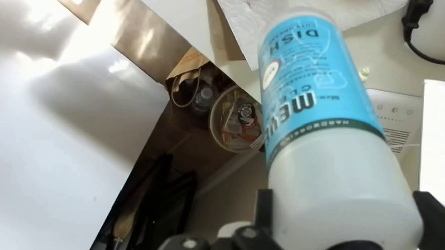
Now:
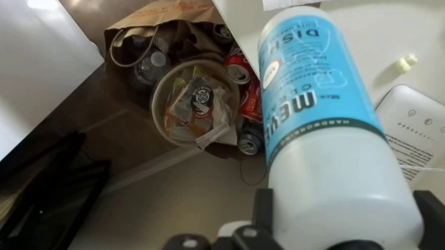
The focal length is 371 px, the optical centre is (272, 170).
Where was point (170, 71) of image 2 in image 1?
[218, 98]
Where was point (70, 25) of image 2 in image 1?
[140, 75]
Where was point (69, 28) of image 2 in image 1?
[140, 77]
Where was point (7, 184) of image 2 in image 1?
[126, 205]
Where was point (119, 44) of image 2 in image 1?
[177, 89]
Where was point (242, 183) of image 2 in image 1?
hidden
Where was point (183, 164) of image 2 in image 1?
[251, 162]
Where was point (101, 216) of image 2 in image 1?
[198, 217]
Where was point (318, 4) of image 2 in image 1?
hidden
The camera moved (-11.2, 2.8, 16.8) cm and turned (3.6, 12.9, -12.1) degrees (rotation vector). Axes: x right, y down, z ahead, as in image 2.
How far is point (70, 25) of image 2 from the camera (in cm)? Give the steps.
Same point in image 1: (140, 75)
Lens distortion: small
Without the rotation = (140, 75) rotated by (-3.6, -12.9, 12.1) degrees = (64, 54)
Shift in y = 54 - 25 = 29 px
Pixels from centre = 54 - 170 = -116 px
Depth = (focal length * move down - pixels from centre * move ahead) / shift = (371 * 2.8 - (-116) * 16.8) / 29 = (1038.8 - (-1948.8)) / 29 = 2987.6 / 29 = 103.0 cm
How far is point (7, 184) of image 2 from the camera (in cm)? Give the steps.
Same point in image 1: (126, 205)
Lens distortion: small
Without the rotation = (126, 205) rotated by (-3.6, -12.9, 12.1) degrees = (10, 189)
Shift in y = 189 - 184 = 5 px, too small to triangulate
Estimated depth ≈ 132.3 cm
